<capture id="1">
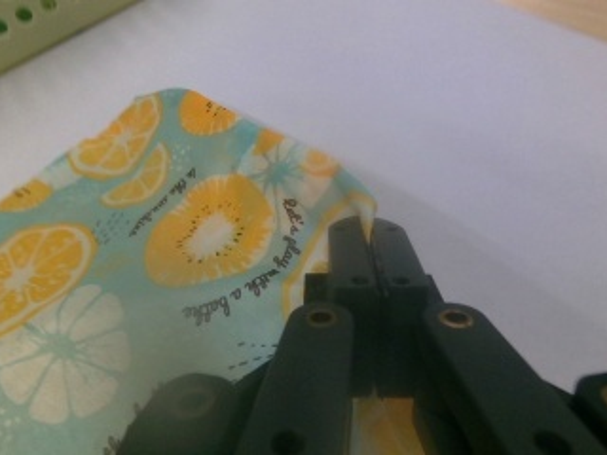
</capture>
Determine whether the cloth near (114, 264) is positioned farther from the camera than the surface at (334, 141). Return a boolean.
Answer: False
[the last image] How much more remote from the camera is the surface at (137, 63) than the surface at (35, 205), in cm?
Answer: 6.4
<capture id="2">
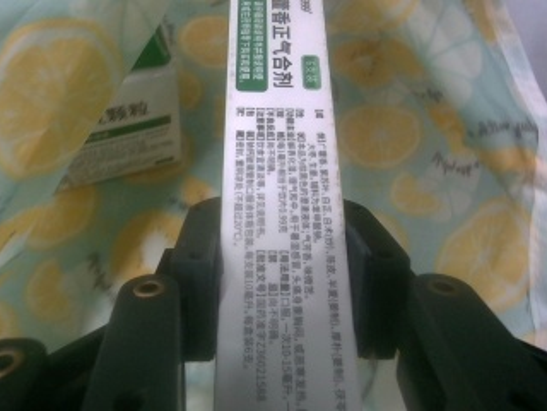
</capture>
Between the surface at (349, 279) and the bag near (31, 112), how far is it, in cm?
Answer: 11.9
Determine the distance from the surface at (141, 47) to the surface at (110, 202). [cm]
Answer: 9.4
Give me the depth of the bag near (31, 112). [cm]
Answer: 12.1
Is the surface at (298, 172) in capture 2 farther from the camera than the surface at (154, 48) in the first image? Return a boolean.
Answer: False
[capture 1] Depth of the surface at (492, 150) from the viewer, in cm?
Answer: 16.2
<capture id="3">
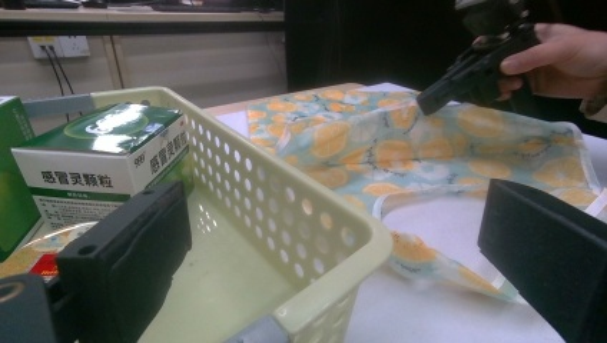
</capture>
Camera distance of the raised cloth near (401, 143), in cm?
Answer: 37.2
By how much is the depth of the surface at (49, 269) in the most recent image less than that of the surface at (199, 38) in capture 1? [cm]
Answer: 6.5
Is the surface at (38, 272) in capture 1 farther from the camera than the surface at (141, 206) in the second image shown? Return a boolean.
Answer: False
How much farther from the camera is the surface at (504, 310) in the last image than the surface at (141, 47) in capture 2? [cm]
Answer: 6.9
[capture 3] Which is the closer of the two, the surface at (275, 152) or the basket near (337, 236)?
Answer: basket near (337, 236)
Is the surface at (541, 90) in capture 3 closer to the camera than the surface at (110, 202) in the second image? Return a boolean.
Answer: False
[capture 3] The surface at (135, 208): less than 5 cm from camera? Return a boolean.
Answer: False
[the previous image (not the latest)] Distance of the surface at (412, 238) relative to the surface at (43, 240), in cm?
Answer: 20.1
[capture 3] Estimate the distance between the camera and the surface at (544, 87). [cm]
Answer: 35.4
